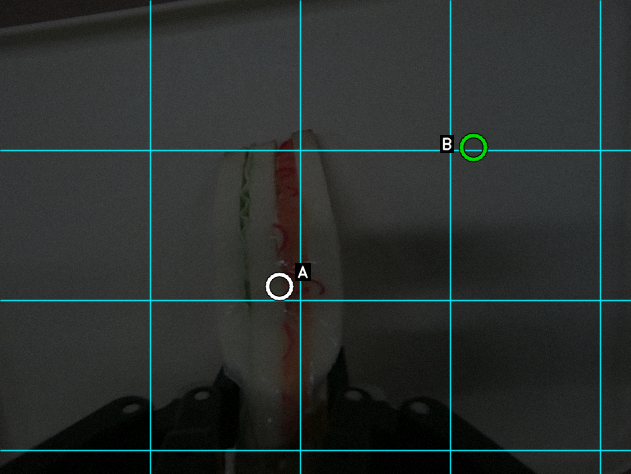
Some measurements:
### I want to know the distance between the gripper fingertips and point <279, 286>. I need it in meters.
0.046m

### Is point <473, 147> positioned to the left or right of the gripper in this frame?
right

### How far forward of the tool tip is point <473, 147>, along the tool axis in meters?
0.042m

